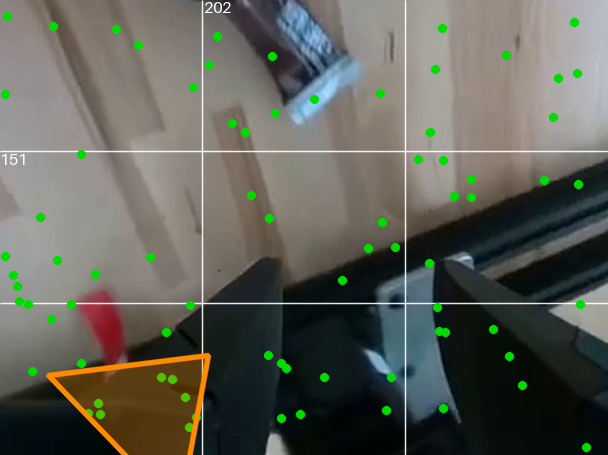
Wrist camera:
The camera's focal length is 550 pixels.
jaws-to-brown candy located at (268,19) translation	left by 2.8cm; up by 4.8cm; forward by 9.1cm
